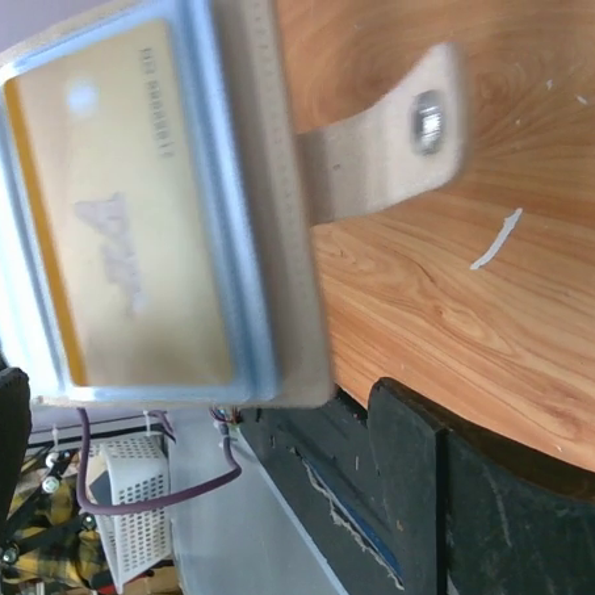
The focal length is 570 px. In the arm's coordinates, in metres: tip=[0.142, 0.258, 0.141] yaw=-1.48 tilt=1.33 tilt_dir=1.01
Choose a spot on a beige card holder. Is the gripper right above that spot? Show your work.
Beige card holder: at (332, 174)
Spot straight below the gripper: (571, 336)
Error right in the image ≈ 0.019 m (measured in the arm's xy plane; from this camera angle, the point appears left of the landing spot)
Error up in the image ≈ 0.053 m
Image right, in the arm's axes = (cos(yaw), sin(yaw)) = (cos(-1.48), sin(-1.48)) = (0.091, -0.996)
Image up, in the arm's axes = (-sin(yaw), cos(yaw)) = (0.996, 0.091)
Move = error right × image right + error up × image up = 0.019 × (0.091, -0.996) + 0.053 × (0.996, 0.091) = (0.055, -0.014) m
Goal = tip + move = (0.142, 0.258) + (0.055, -0.014) = (0.197, 0.244) m
Length of the move = √(0.055² + (-0.014)²) = 0.057 m
Lined up (within 0.02 m)? 0.057 ≥ 0.02, so no
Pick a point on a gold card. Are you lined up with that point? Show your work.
Gold card: at (93, 105)
Spot straight below the gripper: (571, 336)
Error right in the image ≈ -0.012 m
Error up in the image ≈ 0.069 m
Image right, in the arm's axes = (cos(yaw), sin(yaw)) = (cos(-1.48), sin(-1.48)) = (0.091, -0.996)
Image up, in the arm's axes = (-sin(yaw), cos(yaw)) = (0.996, 0.091)
Move = error right × image right + error up × image up = -0.012 × (0.091, -0.996) + 0.069 × (0.996, 0.091) = (0.068, 0.018) m
Goal = tip + move = (0.142, 0.258) + (0.068, 0.018) = (0.210, 0.276) m
Length of the move = √(0.068² + 0.018²) = 0.070 m
Lined up (within 0.02 m)? 0.070 ≥ 0.02, so no
